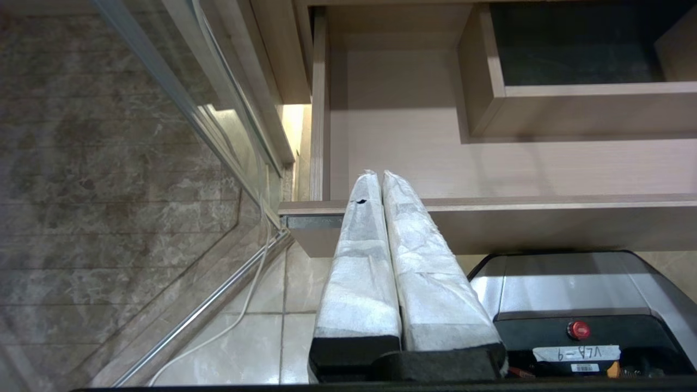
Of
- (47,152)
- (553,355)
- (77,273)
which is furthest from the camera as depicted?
(47,152)

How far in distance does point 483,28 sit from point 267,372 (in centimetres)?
71.6

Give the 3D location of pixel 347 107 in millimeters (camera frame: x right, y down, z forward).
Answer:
(5, -169, 609)

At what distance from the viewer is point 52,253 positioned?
0.763 m

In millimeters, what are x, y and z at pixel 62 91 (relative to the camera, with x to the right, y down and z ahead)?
(-744, -300, 916)

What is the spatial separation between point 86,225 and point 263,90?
55.1 centimetres

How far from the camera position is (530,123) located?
54.0 cm

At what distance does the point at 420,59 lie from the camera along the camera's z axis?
638 mm

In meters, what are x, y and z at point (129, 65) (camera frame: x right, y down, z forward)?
(-0.565, -0.367, 0.911)

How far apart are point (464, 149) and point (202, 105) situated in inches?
16.00

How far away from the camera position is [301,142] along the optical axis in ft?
2.737

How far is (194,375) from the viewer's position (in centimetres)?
68.1

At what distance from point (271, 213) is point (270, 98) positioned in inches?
8.71

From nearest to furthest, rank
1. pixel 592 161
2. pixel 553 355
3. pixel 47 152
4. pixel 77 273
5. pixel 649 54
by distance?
pixel 553 355
pixel 592 161
pixel 649 54
pixel 77 273
pixel 47 152

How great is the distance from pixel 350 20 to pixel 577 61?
0.452m

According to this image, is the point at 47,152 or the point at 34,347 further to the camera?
the point at 47,152

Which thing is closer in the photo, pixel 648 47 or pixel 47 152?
pixel 648 47

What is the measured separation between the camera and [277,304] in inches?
28.65

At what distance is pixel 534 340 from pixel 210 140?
0.509m

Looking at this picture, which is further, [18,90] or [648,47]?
[18,90]

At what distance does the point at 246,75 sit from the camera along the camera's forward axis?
0.525 metres

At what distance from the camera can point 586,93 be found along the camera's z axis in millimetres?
472

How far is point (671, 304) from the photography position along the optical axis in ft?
1.618
